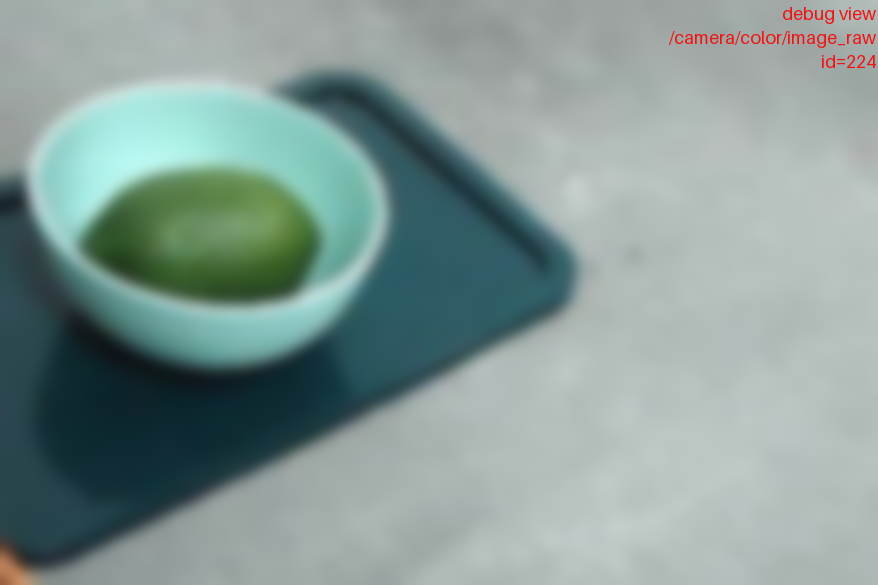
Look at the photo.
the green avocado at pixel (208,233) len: 7.6 cm
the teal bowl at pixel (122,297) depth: 47.3 cm
